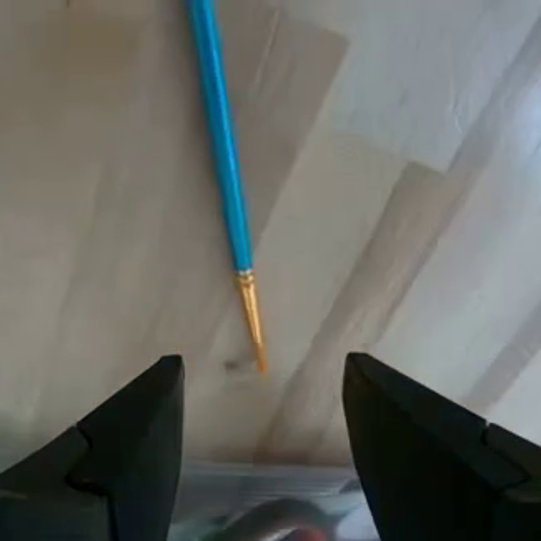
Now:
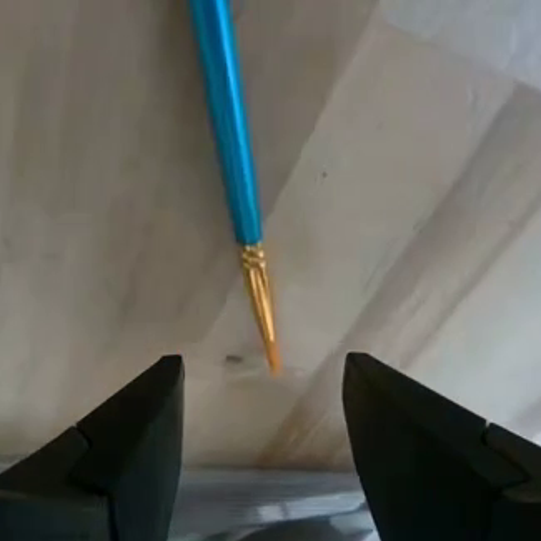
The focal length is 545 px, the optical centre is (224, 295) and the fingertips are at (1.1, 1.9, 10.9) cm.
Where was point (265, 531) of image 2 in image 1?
[259, 511]
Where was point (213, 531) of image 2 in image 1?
[216, 514]
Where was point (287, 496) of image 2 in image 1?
[278, 486]
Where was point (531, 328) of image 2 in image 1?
[447, 337]
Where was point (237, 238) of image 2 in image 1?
[233, 267]
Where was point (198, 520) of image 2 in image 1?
[203, 504]
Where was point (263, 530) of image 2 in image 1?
[257, 510]
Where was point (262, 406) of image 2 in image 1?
[254, 406]
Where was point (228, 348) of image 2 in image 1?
[226, 356]
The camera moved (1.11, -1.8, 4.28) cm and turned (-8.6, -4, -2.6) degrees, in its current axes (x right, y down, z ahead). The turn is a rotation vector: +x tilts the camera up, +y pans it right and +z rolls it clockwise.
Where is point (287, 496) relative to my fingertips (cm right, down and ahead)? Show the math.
Same point in image 1: (278, 486)
Lens distortion: small
Corrected for the turn = (278, 486) rotated by (8.6, 4, 2.6) degrees = (307, 402)
Shift in y = 402 − 496 = -94 px
Pixels from centre = 402 − 295 = 107 px
Depth = (focal length × move down − pixels from centre × move ahead) / shift = (545 × (-1.8) − 107 × 4.28) / (-94) = (-981 − 457.96) / (-94) = -1438.96 / (-94) = 15.3 cm
Right of the camera = (x − centre x) × depth / focal length = (287 − 224) × 15.3 / 545 = 1.8 cm
Down from the camera = (y − centre y) × depth / focal length = (496 − 295) × 15.3 / 545 = 5.6 cm
Offset = (right, down, depth) − fingertips = (1.8, 5.6, 15.3) − (1.1, 1.9, 10.9) = (0.7, 3.7, 4.4) cm
If I closed now, would that point be between the fingertips? no
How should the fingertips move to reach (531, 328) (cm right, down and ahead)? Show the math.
Same point in image 1: (447, 337)
Lens distortion: small
Corrected for the turn = (447, 337) rotated by (8.6, 4, 2.6) degrees = (492, 266)
Shift in y = 266 − 328 = -62 px
Pixels from centre = 266 − 295 = -29 px
Depth = (focal length × move down − pixels from centre × move ahead) / shift = (545 × (-1.8) − (-29) × 4.28) / (-62) = (-981 − (-124.12)) / (-62) = -856.88 / (-62) = 13.8 cm
Right of the camera = (x − centre x) × depth / focal length = (531 − 224) × 13.8 / 545 = 7.8 cm
Down from the camera = (y − centre y) × depth / focal length = (328 − 295) × 13.8 / 545 = 0.8 cm
Offset = (right, down, depth) − fingertips = (7.8, 0.8, 13.8) − (1.1, 1.9, 10.9) = (6.7, -1.1, 2.9) cm
If I closed now, would that point be between the fingertips? no
